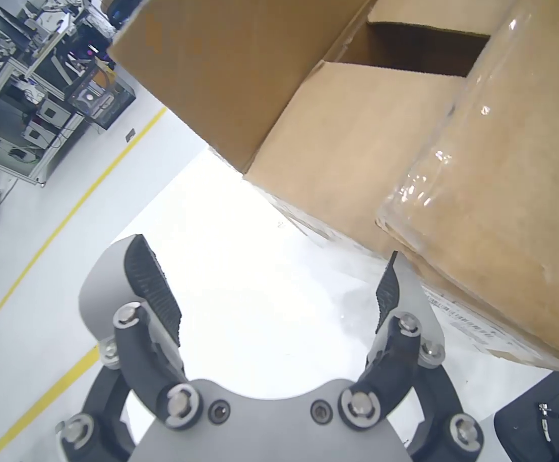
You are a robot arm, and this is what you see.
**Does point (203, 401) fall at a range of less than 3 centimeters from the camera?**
no

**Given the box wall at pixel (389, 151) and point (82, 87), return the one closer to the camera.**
the box wall at pixel (389, 151)

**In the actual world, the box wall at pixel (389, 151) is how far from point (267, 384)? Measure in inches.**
~11.8 inches

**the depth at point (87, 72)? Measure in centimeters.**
~199.4 centimeters

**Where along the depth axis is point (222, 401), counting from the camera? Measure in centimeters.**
~5.9 centimeters

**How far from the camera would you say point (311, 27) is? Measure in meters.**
~0.193 meters

